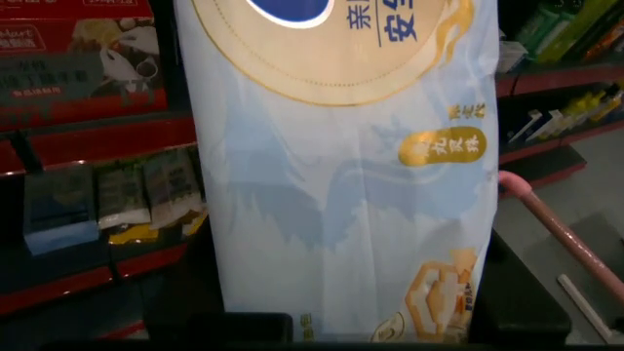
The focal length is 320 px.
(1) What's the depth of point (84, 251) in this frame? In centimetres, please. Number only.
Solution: 63.9
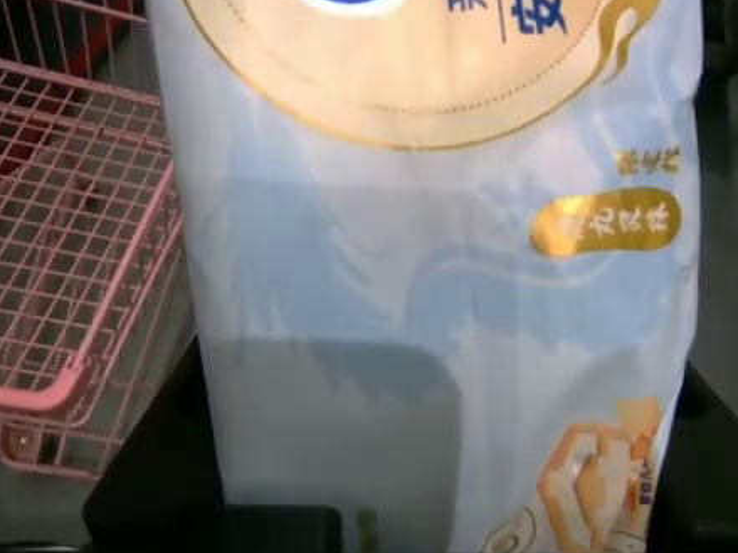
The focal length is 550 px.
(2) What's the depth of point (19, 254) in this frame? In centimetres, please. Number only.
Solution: 108.5
